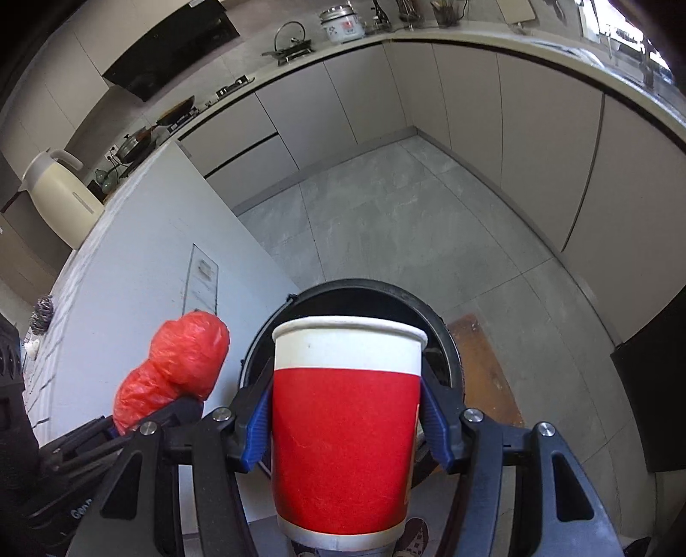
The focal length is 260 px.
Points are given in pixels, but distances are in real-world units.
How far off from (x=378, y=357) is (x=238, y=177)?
1.87m

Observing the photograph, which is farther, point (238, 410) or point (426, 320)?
point (426, 320)

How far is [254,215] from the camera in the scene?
1.75 meters

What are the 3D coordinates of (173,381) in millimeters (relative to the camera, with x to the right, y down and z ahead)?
(-98, 49, 119)

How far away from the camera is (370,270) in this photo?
1.17 meters

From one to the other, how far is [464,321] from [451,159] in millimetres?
1338

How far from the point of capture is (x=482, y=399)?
39.3cm

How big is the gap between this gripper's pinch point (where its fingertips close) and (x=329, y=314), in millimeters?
205

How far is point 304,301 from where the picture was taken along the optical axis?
0.32 m

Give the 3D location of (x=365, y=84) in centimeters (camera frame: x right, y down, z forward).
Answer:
(12.1, -132.5, 126.0)

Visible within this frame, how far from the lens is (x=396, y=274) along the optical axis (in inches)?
43.96

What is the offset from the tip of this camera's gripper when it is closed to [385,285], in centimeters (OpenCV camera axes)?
(4.3, -4.6, 16.1)

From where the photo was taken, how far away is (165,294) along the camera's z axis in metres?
0.31

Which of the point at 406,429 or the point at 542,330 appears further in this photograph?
the point at 542,330

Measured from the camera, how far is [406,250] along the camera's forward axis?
3.817ft

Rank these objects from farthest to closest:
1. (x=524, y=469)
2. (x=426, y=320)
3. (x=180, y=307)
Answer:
(x=180, y=307)
(x=426, y=320)
(x=524, y=469)

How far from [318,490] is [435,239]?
1193mm

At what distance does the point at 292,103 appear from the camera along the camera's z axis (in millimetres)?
1264

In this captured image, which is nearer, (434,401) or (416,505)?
(434,401)

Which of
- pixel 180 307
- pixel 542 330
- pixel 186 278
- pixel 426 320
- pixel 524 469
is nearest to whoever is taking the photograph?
pixel 524 469

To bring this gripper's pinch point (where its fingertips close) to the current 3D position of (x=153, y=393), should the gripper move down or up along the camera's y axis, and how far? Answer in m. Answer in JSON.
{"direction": "down", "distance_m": 0.023}

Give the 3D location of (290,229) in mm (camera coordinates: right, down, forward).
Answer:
(-335, -396, 1522)

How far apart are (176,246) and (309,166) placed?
155.2 cm

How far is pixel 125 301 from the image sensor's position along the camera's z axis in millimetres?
230

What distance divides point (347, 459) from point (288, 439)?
0.02 metres

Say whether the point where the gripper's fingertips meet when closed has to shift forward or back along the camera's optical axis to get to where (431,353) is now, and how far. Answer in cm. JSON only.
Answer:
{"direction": "forward", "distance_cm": 11.3}

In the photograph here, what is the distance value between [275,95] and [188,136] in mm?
595
